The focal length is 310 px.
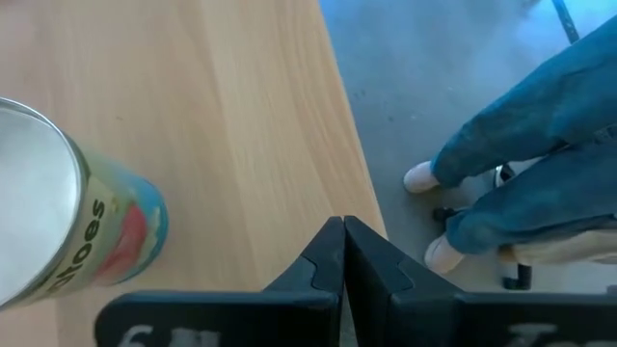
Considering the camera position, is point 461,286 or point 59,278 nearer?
point 59,278

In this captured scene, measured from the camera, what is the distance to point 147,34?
0.669 feet

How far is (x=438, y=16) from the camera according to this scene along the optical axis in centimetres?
145.3

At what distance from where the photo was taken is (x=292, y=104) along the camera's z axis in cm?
20.9

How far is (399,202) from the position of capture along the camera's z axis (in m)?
1.228

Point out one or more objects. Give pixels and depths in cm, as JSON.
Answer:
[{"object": "tomato can", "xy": [58, 222], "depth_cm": 9.0}]

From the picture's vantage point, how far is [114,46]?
0.653ft

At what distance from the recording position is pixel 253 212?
19.0cm

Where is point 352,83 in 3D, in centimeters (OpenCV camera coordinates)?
(17.3, -39.3, 131.5)

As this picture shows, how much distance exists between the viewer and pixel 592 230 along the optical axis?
738 mm

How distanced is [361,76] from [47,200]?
134.1 cm

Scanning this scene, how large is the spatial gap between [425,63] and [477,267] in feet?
2.913

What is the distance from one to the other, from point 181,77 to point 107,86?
4.5 centimetres

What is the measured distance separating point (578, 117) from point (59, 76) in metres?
0.760

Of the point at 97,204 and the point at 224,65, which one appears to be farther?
the point at 224,65

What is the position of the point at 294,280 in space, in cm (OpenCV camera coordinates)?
(-0.3, 2.1, 6.3)

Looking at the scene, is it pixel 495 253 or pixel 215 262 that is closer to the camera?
pixel 215 262

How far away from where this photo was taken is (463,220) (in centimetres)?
99.5
